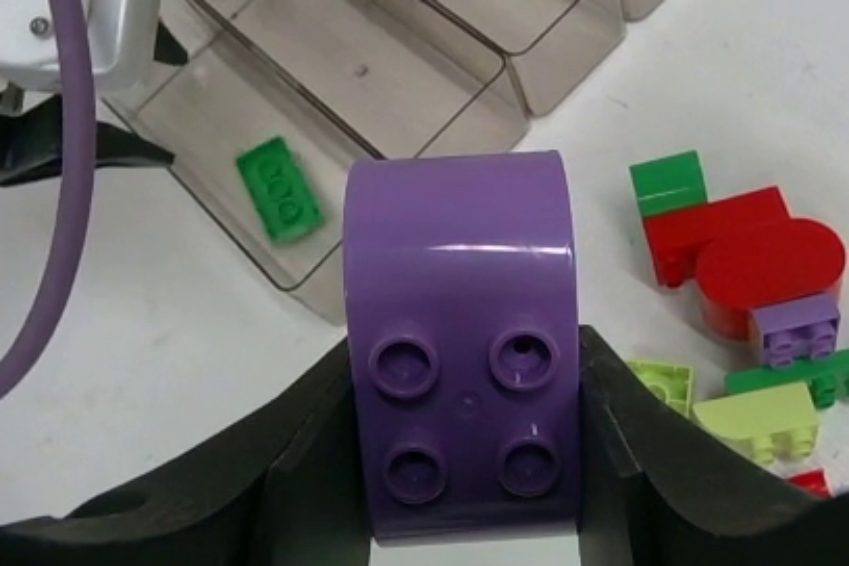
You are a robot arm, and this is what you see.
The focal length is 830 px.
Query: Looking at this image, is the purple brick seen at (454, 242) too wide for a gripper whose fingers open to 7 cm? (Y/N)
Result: N.
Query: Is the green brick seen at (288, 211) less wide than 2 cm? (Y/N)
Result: N.
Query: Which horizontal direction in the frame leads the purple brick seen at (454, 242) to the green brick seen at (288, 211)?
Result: Left.
